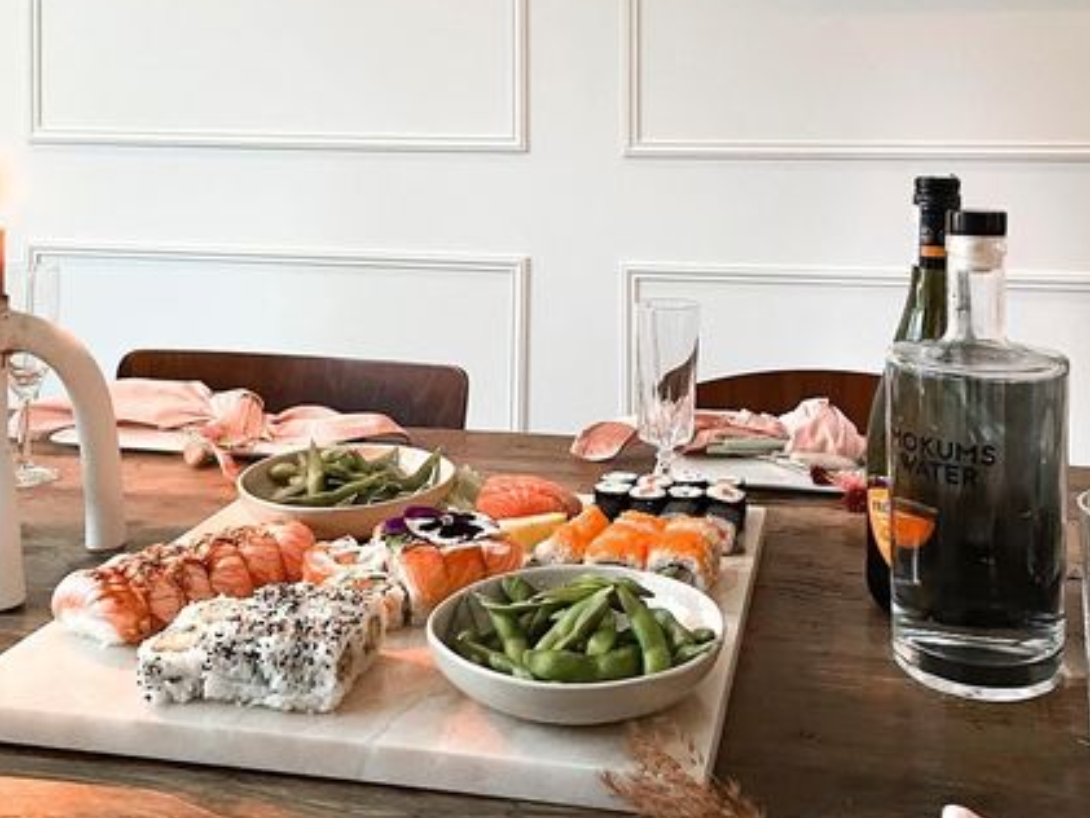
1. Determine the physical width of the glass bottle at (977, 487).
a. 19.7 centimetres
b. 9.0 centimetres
b.
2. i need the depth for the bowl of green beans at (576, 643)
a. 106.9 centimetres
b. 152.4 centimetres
a.
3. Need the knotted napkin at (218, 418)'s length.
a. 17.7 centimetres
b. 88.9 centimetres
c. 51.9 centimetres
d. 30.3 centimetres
d.
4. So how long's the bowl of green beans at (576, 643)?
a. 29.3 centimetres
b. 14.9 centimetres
b.
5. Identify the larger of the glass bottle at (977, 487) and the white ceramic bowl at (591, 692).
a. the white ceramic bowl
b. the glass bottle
b.
